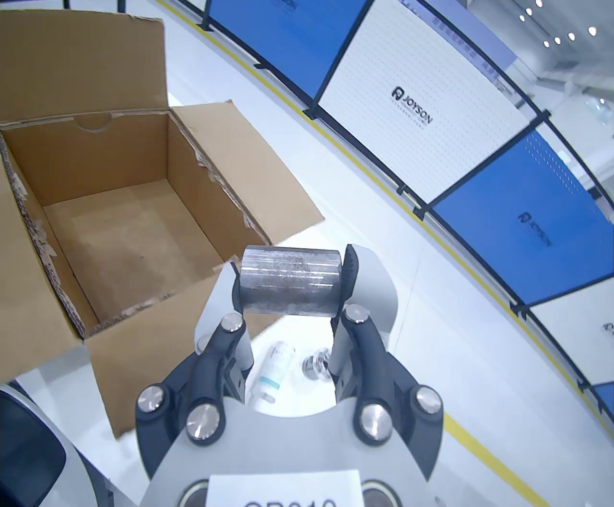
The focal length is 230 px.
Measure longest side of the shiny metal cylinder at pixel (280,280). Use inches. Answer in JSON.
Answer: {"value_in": 1.9}
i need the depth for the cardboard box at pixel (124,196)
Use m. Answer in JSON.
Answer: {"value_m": 0.424}
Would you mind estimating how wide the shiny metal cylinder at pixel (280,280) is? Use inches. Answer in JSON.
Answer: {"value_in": 1.3}
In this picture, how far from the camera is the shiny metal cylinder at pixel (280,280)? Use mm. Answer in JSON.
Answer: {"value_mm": 111}
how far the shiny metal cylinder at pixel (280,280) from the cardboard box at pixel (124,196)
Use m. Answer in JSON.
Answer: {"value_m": 0.463}
